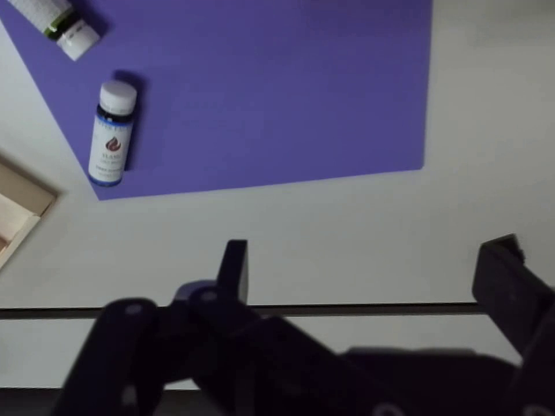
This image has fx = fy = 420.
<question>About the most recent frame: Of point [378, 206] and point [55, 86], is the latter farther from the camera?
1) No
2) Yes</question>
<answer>1</answer>
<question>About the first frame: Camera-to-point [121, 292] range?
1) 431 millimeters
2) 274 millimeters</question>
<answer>1</answer>
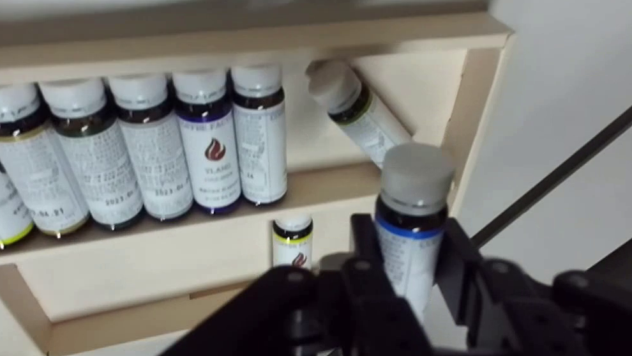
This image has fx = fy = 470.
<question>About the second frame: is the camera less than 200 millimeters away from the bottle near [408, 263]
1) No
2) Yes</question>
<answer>2</answer>
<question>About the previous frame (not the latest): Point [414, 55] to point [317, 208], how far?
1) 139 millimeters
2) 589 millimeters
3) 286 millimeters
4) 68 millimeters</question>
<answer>1</answer>
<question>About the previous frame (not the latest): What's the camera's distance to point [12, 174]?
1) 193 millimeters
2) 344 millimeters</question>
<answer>2</answer>
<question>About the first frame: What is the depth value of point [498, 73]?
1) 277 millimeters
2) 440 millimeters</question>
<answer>1</answer>
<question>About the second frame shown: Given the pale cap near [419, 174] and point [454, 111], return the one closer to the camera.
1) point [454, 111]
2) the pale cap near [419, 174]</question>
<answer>2</answer>
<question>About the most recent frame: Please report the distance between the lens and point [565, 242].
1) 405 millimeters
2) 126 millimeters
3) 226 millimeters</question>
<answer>1</answer>
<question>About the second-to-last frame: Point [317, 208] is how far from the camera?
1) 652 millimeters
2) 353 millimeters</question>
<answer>2</answer>
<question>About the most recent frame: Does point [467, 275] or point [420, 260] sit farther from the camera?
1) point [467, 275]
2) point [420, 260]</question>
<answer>2</answer>
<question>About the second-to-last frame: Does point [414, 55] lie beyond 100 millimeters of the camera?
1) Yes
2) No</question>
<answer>1</answer>
